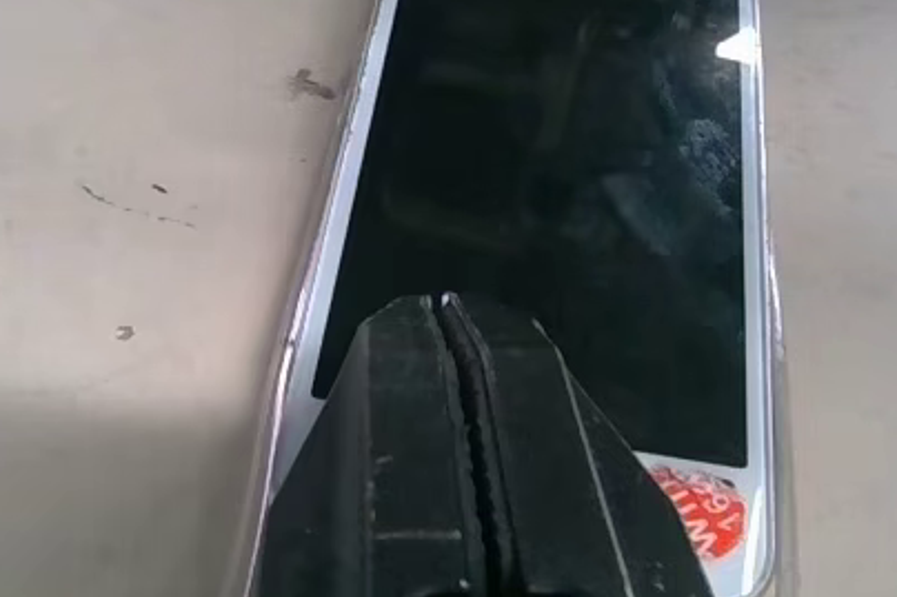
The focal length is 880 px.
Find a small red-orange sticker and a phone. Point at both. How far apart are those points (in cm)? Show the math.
Small red-orange sticker: at (709, 507), depth ~ 9.3 cm
Phone: at (551, 145), depth ~ 11.6 cm
Offset across the image ~ 4.4 cm
Depth offset = 11.6 - 9.3 = 2.3 cm
Total distance = sqrt(offset across the image**2 + depth offset**2) = sqrt(4.4**2 + 2.3**2) = 5.0 cm
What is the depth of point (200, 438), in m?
0.112
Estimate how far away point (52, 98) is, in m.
0.140
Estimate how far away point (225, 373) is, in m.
0.117
